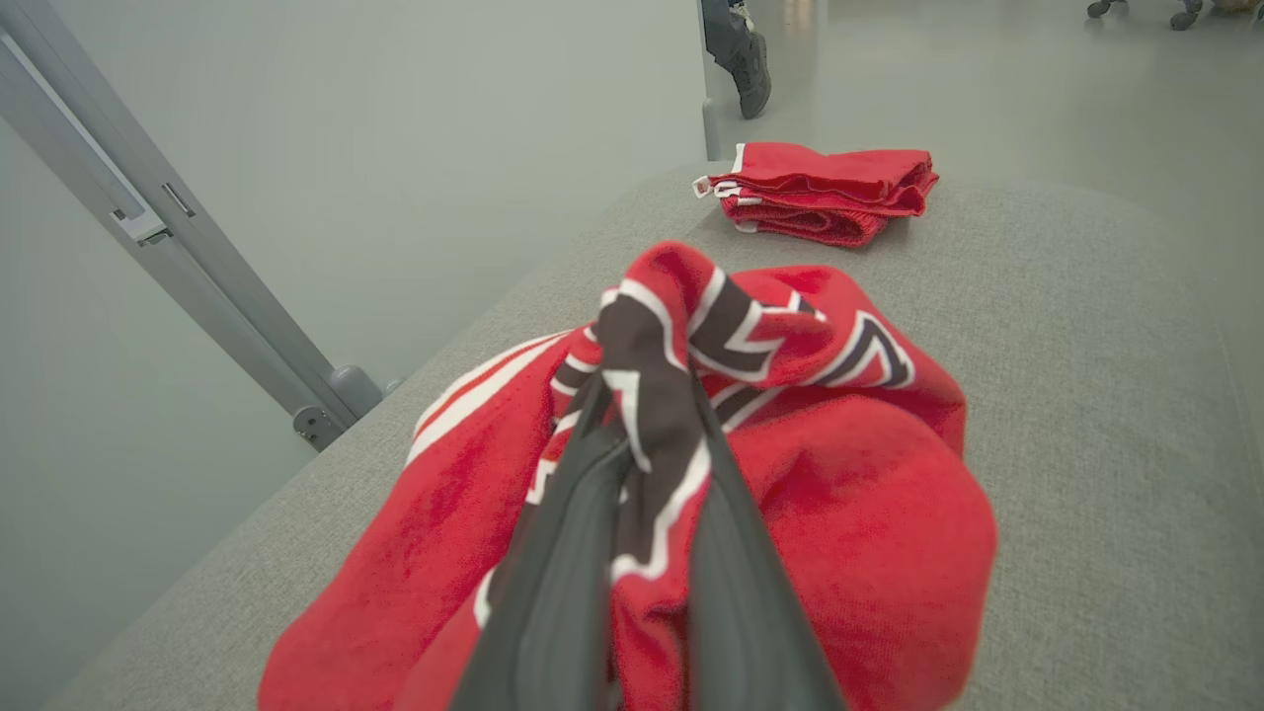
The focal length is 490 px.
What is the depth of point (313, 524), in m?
0.27
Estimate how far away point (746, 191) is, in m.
0.37
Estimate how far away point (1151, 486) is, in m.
0.21
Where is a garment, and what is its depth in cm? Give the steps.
Pixel: (801, 194)
Edges: (812, 239), (817, 153)
Size in pixels = √((817 - 812)² + (239 - 153)²) = 86 px
Actual size ≈ 6.3 cm
Depth = focal length · actual size / size in pixels = 490 · 6.3 / 86 = 35.9 cm
